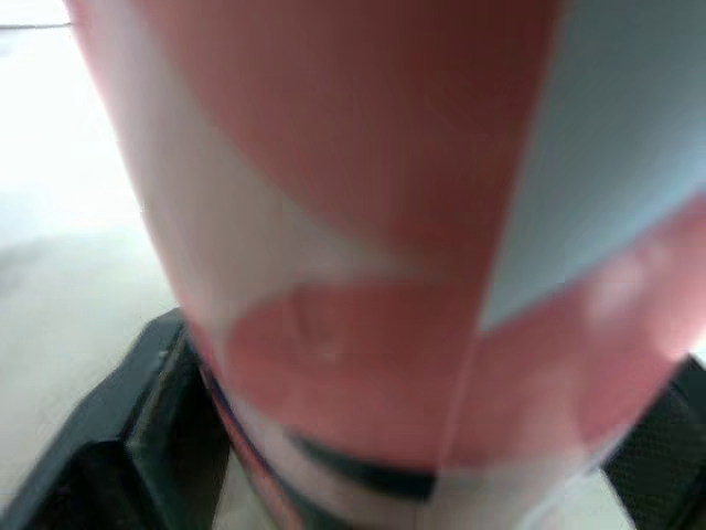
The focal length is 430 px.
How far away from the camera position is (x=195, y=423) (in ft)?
0.224

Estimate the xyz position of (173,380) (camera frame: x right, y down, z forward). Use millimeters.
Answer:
(-27, 17, 64)

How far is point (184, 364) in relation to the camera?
66mm

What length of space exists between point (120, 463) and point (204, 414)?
15 millimetres

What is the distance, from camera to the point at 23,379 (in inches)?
3.61

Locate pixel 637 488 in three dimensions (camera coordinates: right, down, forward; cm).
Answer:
(4.6, 3.6, 7.0)

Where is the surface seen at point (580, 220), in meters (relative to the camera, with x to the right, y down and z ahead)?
(0.036, -0.008, 0.067)

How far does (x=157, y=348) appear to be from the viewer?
0.067 metres

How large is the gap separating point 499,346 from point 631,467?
0.036 meters

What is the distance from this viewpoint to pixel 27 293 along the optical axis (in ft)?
0.359

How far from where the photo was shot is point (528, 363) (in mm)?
60

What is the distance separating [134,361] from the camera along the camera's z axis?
65 mm

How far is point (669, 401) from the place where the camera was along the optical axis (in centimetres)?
6.2

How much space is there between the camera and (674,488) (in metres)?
0.064
